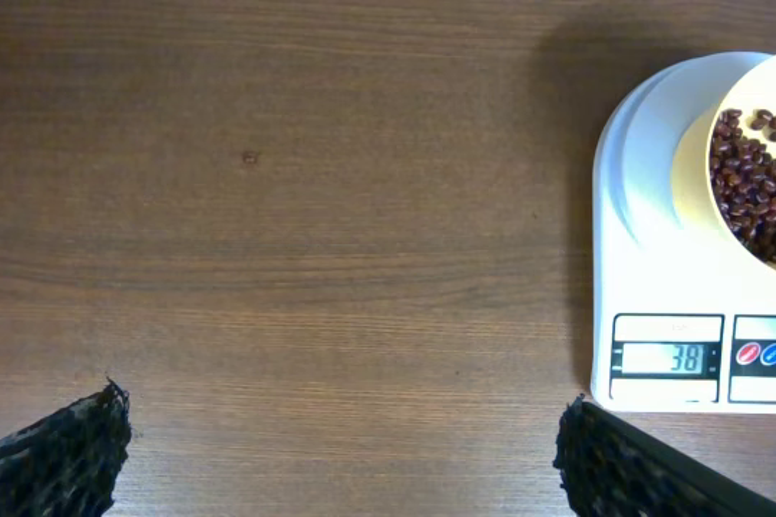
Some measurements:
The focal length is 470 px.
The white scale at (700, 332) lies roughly 288 mm from the fingertips.
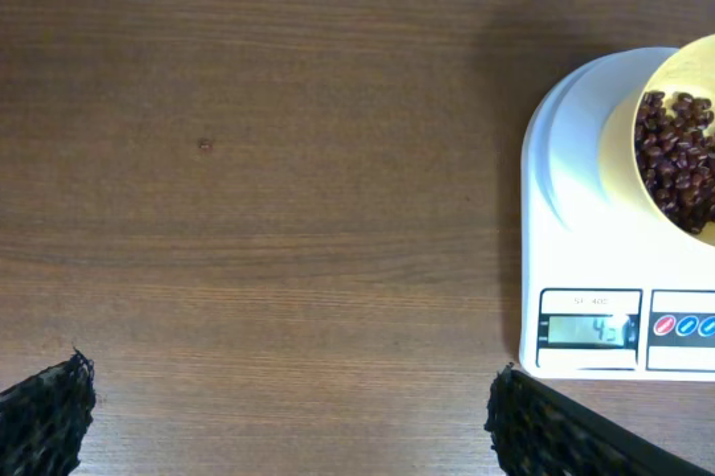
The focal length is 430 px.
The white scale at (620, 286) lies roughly 287 mm from the fingertips.
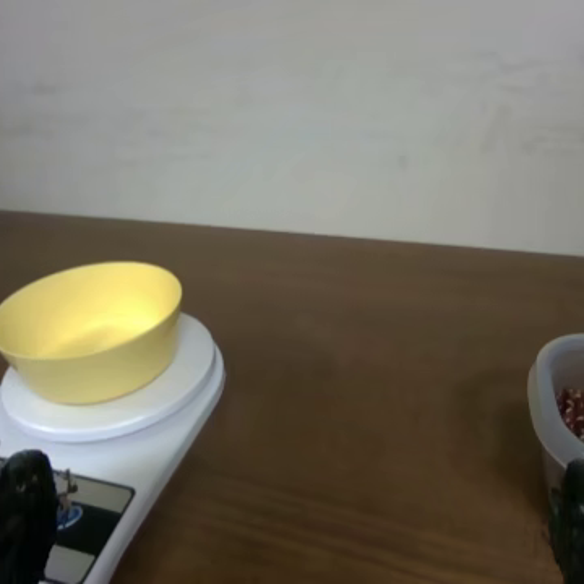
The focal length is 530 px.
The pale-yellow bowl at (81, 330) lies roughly 339 mm from the fingertips.
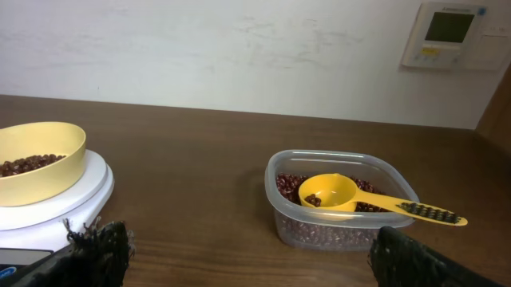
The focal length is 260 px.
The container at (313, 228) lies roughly 186 mm from the fingertips.
